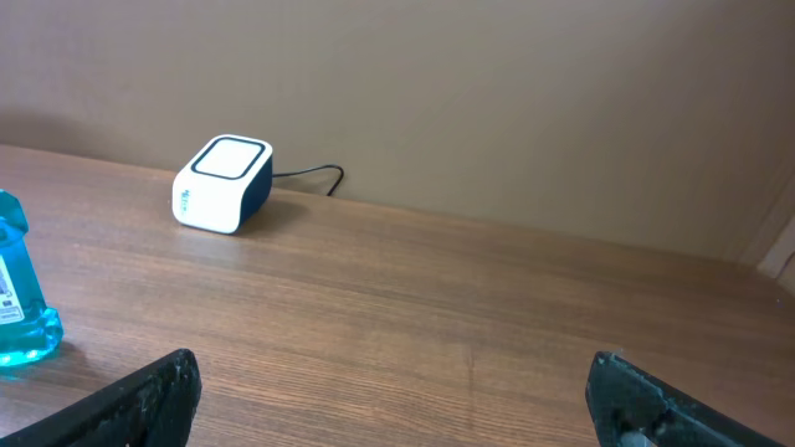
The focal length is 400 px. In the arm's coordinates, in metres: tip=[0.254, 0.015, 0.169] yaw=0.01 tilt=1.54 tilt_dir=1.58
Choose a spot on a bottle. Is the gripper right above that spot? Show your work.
Bottle: at (31, 329)
Where the gripper would land: below the image
Offset right in the image ≈ -0.240 m
Offset up in the image ≈ 0.149 m
Image right, in the arm's axes = (cos(yaw), sin(yaw)) = (cos(0.01), sin(0.01)) = (1.000, 0.010)
Image up, in the arm's axes = (-sin(yaw), cos(yaw)) = (-0.010, 1.000)
Move = offset right * image right + offset up * image up = -0.240 * (1.000, 0.010) + 0.149 * (-0.010, 1.000) = (-0.241, 0.147) m
Target = tip + move = (0.254, 0.015) + (-0.241, 0.147) = (0.013, 0.162) m
Length of the move = sqrt((-0.241)^2 + 0.147^2) = 0.282 m
Lined up (within 0.02 m)? 0.282 >= 0.02, so no
